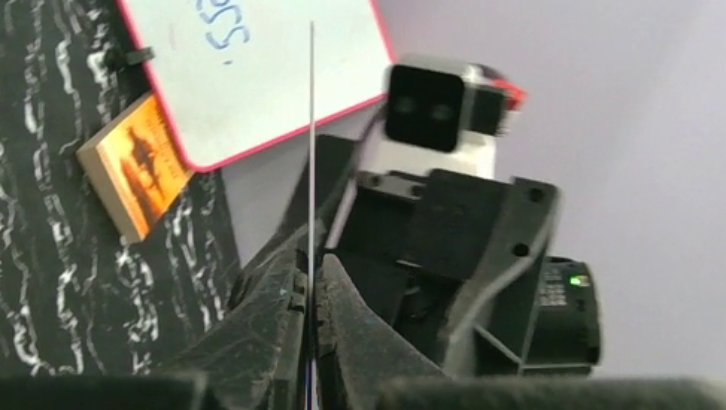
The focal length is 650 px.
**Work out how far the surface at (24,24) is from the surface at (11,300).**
roughly 25.1 cm

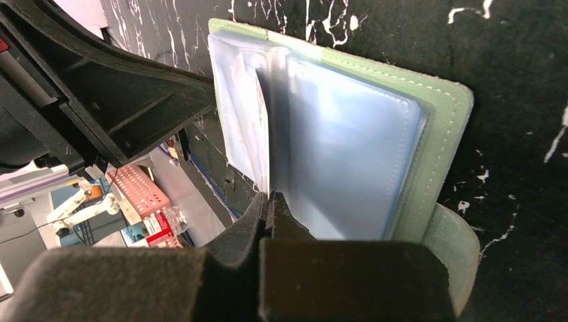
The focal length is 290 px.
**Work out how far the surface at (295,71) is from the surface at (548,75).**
roughly 8.9 cm

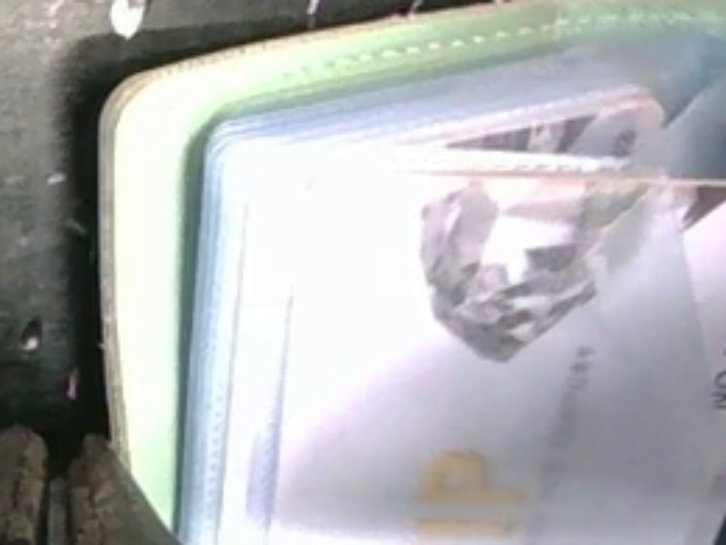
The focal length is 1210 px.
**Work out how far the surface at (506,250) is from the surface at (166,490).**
roughly 4.7 cm

